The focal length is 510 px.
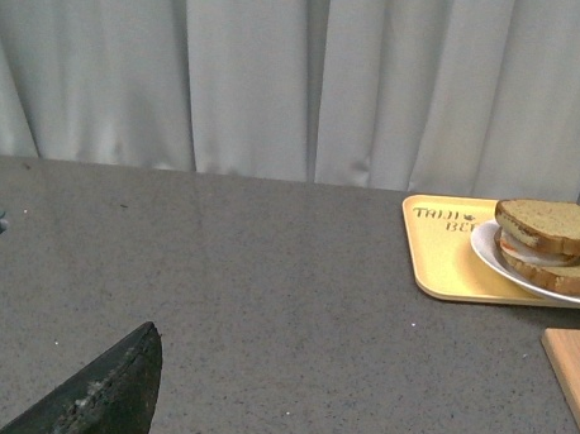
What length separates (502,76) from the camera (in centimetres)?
66.3

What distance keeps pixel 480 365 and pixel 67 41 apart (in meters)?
0.68

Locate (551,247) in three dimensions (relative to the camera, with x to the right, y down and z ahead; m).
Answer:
(0.266, 0.031, 0.496)

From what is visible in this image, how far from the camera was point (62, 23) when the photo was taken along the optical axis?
0.72 metres

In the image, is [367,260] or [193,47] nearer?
[367,260]

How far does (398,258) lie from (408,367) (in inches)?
7.22

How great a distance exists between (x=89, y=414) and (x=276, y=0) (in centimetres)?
65.6

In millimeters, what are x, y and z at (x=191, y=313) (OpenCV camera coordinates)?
(-99, 98, 513)

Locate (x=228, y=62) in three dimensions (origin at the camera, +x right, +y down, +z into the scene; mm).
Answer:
(-82, -209, 707)

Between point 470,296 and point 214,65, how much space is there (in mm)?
455

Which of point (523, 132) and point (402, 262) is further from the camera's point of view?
point (523, 132)

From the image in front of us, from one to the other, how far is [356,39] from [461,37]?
0.428 ft

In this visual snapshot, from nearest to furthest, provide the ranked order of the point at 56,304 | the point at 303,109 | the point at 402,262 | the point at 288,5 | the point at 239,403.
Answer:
1. the point at 239,403
2. the point at 56,304
3. the point at 402,262
4. the point at 288,5
5. the point at 303,109

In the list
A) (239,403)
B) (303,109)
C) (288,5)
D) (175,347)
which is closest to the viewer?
(239,403)

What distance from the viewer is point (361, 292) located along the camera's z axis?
0.55m

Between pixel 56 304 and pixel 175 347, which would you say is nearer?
pixel 175 347

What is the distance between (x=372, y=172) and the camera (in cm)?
75.8

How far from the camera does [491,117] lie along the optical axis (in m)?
0.69

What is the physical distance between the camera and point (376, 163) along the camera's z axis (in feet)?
2.45

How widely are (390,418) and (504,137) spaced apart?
1.545 ft

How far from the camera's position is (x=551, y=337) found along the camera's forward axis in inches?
18.41

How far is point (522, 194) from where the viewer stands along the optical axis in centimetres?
74.2

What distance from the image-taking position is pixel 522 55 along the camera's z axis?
64.6 centimetres
